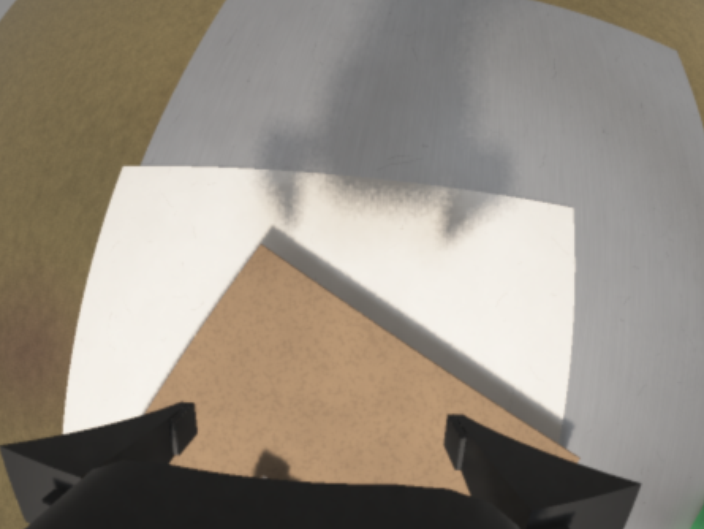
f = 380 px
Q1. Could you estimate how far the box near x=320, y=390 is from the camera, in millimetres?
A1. roughly 219 millimetres

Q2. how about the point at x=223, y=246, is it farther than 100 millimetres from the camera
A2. yes

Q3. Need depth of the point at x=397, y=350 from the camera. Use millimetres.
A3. roughly 221 millimetres

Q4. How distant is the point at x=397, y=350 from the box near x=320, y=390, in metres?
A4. roughly 0.05 metres

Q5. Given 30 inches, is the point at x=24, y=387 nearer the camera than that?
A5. no

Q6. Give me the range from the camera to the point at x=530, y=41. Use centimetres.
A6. roughly 30 centimetres

